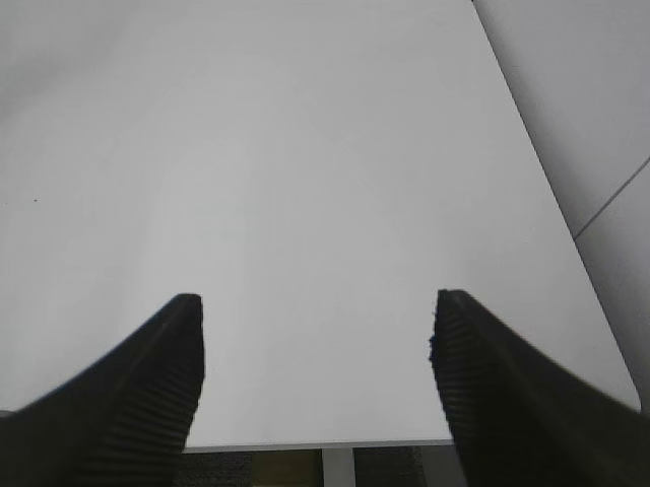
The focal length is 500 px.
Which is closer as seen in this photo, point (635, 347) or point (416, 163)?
point (635, 347)

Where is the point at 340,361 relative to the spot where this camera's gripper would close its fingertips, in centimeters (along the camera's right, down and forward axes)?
(1.1, 7.3, 23.8)

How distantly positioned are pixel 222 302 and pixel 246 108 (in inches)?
8.64

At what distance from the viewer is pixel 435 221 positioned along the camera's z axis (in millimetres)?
448

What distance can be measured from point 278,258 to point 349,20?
365 millimetres

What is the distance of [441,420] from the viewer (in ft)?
1.133

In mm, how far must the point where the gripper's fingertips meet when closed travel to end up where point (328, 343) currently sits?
253

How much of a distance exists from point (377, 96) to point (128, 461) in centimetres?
50.5

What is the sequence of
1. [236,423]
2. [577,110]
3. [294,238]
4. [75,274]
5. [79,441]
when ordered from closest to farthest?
[79,441] < [236,423] < [75,274] < [294,238] < [577,110]

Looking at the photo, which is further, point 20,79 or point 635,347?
point 20,79

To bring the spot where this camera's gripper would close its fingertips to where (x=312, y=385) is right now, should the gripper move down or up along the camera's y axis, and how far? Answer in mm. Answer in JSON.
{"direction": "down", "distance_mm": 86}

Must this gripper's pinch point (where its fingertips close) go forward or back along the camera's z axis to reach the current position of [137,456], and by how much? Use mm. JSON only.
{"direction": "back", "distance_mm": 40}

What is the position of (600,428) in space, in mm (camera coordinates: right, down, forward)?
(36, 27, 67)

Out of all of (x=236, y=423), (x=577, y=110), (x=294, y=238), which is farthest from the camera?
(x=577, y=110)

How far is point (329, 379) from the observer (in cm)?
35.1

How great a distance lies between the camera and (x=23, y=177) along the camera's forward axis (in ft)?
1.370

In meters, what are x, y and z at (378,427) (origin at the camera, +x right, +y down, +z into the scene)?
(0.034, 0.137, 0.337)

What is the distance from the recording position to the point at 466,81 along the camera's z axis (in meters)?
0.582

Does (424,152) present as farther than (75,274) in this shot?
Yes

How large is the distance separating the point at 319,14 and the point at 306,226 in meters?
0.329

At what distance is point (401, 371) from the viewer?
1.187ft

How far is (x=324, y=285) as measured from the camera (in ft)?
1.294

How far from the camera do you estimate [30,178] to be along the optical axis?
1.371ft

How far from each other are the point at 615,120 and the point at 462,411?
1.296ft

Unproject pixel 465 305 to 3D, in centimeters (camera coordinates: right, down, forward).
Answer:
(2.9, 1.7, 10.7)

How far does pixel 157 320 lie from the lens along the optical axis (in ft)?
0.331
